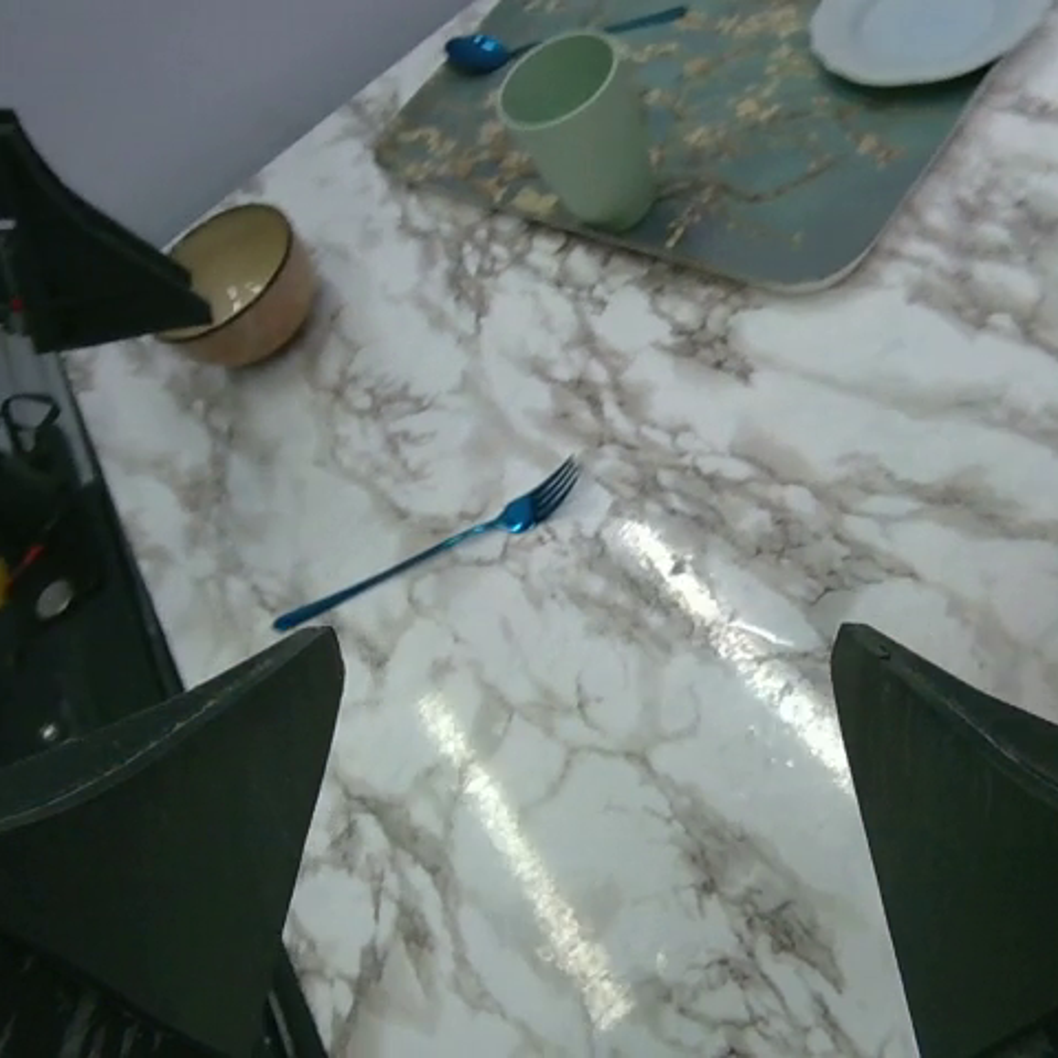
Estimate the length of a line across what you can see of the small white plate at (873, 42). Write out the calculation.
True size ≈ 13.1 cm
Opposite edges: (812, 42), (1019, 42)
Size in pixels = 1019 - 812 = 207 px
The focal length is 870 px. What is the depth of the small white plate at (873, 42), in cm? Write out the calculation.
Distance = focal length * true size / size in pixels = 870 * 13.1 / 207 = 55.1 cm
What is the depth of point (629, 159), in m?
0.53
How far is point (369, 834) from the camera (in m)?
0.44
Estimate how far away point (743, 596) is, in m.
0.44
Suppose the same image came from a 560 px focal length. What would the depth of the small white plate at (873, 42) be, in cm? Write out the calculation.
Distance = focal length * true size / size in pixels = 560 * 13.1 / 207 = 35.4 cm
